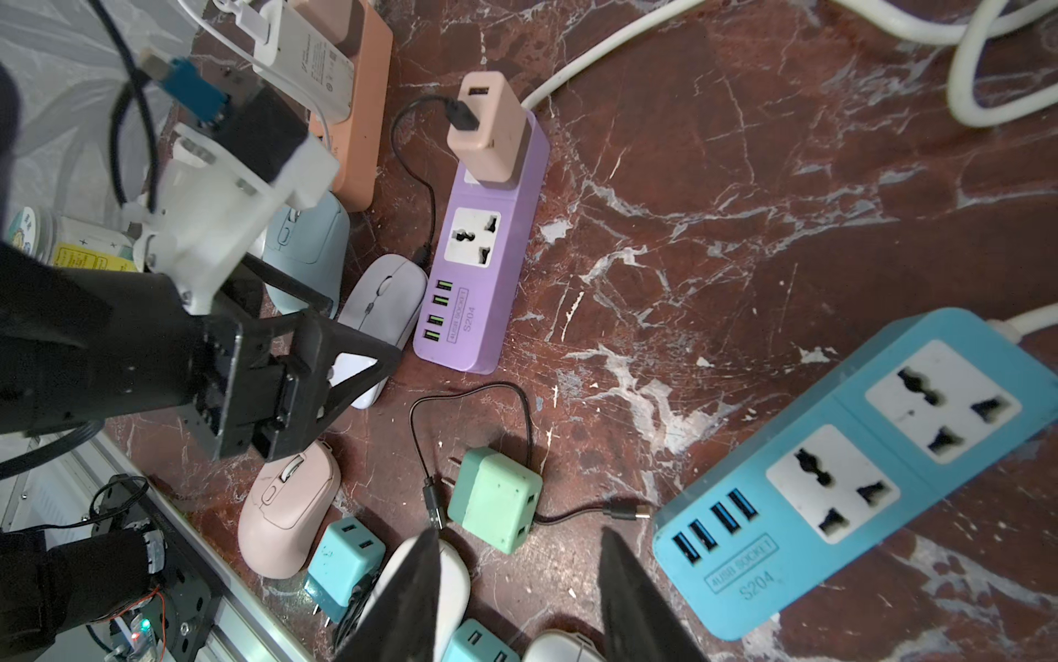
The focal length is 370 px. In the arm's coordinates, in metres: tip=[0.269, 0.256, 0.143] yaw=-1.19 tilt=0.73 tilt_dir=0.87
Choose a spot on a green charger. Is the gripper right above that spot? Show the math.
Green charger: pixel (495, 498)
Spot straight below the gripper: (607, 465)
Error right in the picture ≈ -0.059 m
Error up in the picture ≈ -0.017 m
Picture right, in the arm's axes = (cos(yaw), sin(yaw)) = (cos(-1.19), sin(-1.19)) = (0.372, -0.928)
Picture up, in the arm's axes = (-sin(yaw), cos(yaw)) = (0.928, 0.372)
Move = error right * picture right + error up * picture up = -0.059 * (0.372, -0.928) + (-0.017) * (0.928, 0.372) = (-0.038, 0.048) m
Goal = tip + move = (0.269, 0.256) + (-0.038, 0.048) = (0.231, 0.304) m
Length of the move = sqrt((-0.038)^2 + 0.048^2) = 0.061 m
Lined up (within 0.02 m)? 0.061 >= 0.02, so no
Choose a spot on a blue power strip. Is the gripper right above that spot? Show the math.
Blue power strip: pixel (859, 475)
Spot straight below the gripper: (607, 465)
Error right in the picture ≈ 0.108 m
Error up in the picture ≈ 0.008 m (measured parallel to the ground, though from here the point appears below the landing spot)
Picture right, in the arm's axes = (cos(yaw), sin(yaw)) = (cos(-1.19), sin(-1.19)) = (0.372, -0.928)
Picture up, in the arm's axes = (-sin(yaw), cos(yaw)) = (0.928, 0.372)
Move = error right * picture right + error up * picture up = 0.108 * (0.372, -0.928) + 0.008 * (0.928, 0.372) = (0.048, -0.097) m
Goal = tip + move = (0.269, 0.256) + (0.048, -0.097) = (0.317, 0.159) m
Length of the move = sqrt(0.048^2 + (-0.097)^2) = 0.108 m
Lined up (within 0.02 m)? 0.108 >= 0.02, so no
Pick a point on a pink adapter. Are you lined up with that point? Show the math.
Pink adapter: pixel (487, 132)
Spot straight below the gripper: (607, 465)
Error right in the picture ≈ -0.042 m
Error up in the picture ≈ 0.160 m
Picture right, in the arm's axes = (cos(yaw), sin(yaw)) = (cos(-1.19), sin(-1.19)) = (0.372, -0.928)
Picture up, in the arm's axes = (-sin(yaw), cos(yaw)) = (0.928, 0.372)
Move = error right * picture right + error up * picture up = -0.042 * (0.372, -0.928) + 0.160 * (0.928, 0.372) = (0.133, 0.098) m
Goal = tip + move = (0.269, 0.256) + (0.133, 0.098) = (0.402, 0.354) m
Length of the move = sqrt(0.133^2 + 0.098^2) = 0.165 m
Lined up (within 0.02 m)? 0.165 >= 0.02, so no
